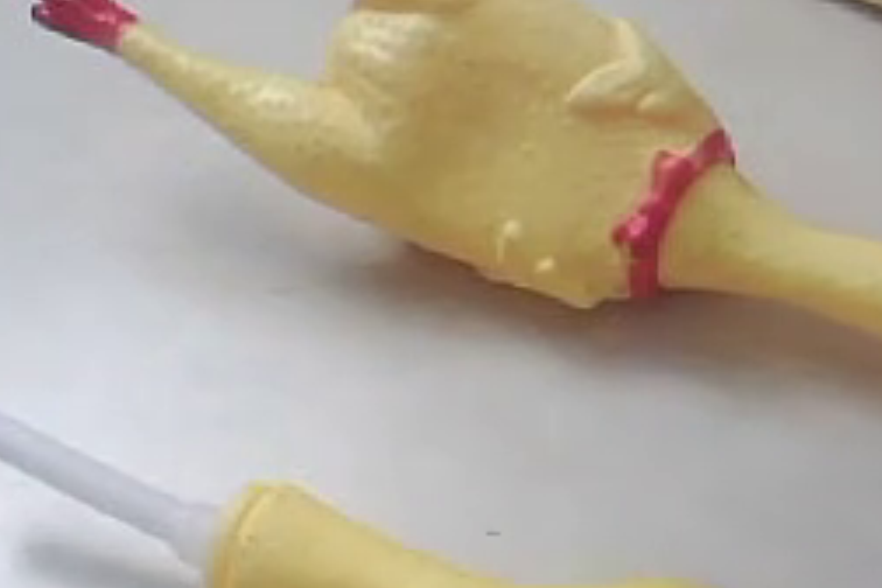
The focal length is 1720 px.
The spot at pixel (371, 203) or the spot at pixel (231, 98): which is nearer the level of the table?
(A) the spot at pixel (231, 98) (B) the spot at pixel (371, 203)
B
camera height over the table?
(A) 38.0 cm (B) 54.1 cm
A
